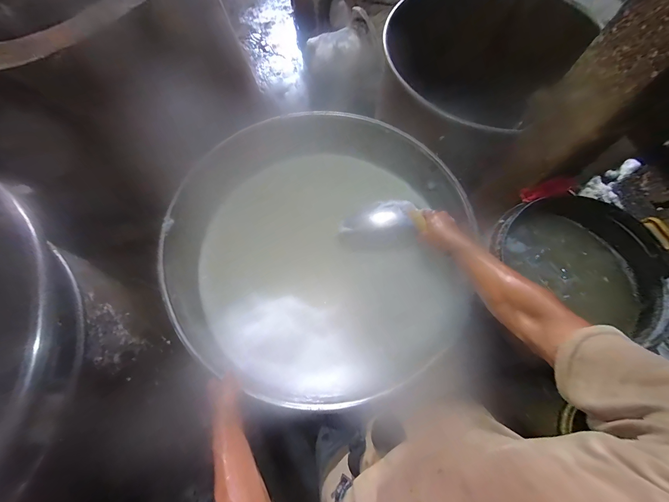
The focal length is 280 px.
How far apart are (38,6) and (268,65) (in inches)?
45.84

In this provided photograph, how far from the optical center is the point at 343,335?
77.7 centimetres

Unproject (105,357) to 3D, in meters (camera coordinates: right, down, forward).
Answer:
(-0.541, 0.251, 0.673)

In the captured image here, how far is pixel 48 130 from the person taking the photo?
91.1cm

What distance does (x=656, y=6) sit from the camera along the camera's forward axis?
1.496 ft

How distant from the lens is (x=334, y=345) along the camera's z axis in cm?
76.2

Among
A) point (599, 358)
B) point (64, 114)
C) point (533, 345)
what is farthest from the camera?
point (64, 114)

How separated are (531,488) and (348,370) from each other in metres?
0.512

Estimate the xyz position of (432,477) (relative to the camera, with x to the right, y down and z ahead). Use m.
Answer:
(0.103, 0.240, 0.301)

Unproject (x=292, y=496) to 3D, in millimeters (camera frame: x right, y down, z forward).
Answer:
(-75, 432, 502)

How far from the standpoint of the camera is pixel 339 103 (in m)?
1.804

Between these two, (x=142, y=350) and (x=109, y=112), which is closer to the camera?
(x=142, y=350)

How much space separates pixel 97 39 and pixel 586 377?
4.548 feet

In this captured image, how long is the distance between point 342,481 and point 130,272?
1124 millimetres

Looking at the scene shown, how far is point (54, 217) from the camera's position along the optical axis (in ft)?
3.346

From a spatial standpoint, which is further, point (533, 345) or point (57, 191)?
point (57, 191)

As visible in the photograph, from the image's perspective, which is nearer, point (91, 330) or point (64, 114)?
point (91, 330)

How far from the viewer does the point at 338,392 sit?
2.197 feet

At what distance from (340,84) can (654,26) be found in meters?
1.522

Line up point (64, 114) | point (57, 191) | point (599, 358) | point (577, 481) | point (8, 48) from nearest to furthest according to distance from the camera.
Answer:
point (577, 481) < point (599, 358) < point (8, 48) < point (64, 114) < point (57, 191)

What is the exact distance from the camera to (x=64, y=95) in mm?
890

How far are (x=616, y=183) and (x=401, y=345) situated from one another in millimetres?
1909

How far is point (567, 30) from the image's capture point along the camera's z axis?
0.978 metres
